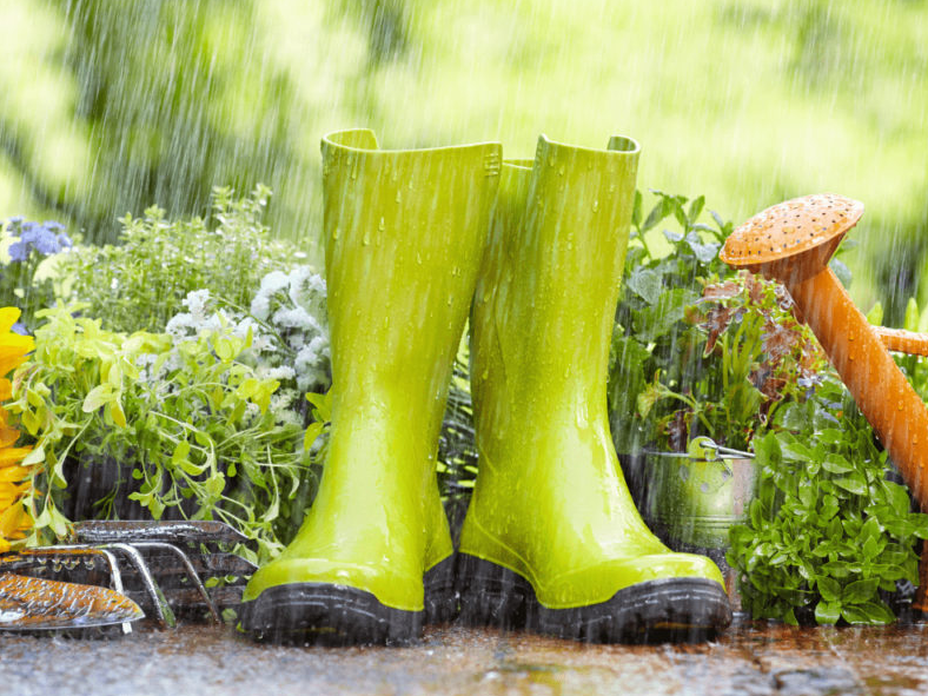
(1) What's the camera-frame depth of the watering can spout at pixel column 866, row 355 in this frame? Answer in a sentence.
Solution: The camera is 0.945 m from the watering can spout at pixel column 866, row 355.
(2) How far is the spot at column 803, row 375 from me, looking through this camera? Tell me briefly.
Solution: Looks like 1.046 m.
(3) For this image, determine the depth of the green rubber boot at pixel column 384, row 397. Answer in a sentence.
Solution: The green rubber boot at pixel column 384, row 397 sits about 0.945 m away.
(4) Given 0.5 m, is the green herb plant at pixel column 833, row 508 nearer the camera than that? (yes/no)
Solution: no
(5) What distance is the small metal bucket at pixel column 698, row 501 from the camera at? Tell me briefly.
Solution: Looks like 1.000 m.
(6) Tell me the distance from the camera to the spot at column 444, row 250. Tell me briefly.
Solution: Depth: 0.936 m.
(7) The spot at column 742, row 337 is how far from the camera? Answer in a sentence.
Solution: The depth is 1.055 m.
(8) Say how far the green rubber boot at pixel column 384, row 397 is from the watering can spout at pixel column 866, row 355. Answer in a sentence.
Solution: My estimate is 0.293 m.
